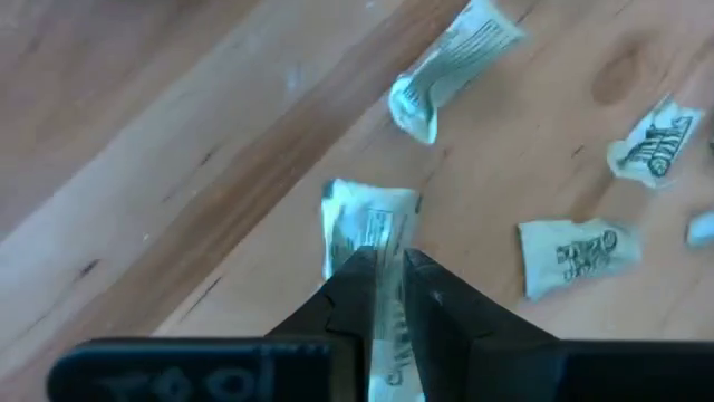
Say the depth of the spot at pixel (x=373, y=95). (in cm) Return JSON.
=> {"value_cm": 11.7}
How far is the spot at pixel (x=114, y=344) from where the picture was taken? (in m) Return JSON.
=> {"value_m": 0.035}
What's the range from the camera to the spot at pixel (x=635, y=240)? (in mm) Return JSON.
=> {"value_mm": 156}
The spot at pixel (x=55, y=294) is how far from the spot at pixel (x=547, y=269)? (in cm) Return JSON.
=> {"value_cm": 16.2}
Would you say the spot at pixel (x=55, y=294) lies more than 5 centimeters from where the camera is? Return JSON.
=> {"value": true}
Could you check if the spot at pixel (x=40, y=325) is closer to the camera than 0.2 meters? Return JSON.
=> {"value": true}
